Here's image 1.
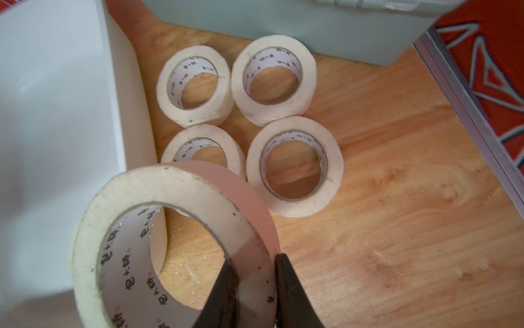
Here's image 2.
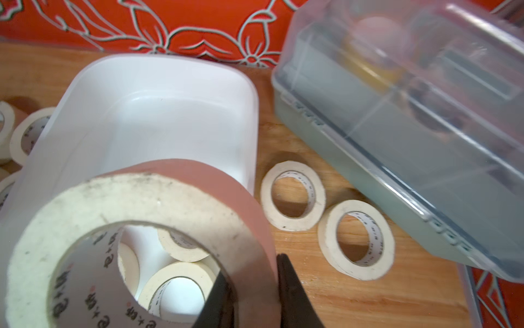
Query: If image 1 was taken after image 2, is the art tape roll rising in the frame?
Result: Yes
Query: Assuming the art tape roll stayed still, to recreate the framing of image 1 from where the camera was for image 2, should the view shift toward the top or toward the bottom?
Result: Toward the bottom
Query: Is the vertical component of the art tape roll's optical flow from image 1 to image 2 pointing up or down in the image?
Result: Down
